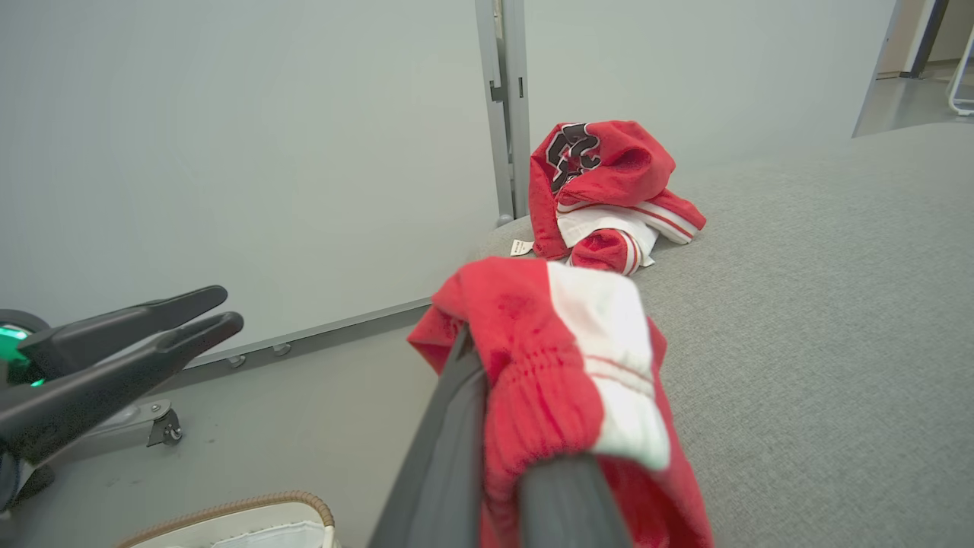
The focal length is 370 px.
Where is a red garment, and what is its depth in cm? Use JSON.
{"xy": [603, 166], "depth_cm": 35.4}
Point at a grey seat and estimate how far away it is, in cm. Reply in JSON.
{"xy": [810, 305], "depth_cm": 28.7}
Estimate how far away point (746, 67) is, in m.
0.796
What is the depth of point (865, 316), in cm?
26.9
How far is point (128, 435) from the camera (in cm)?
71.3
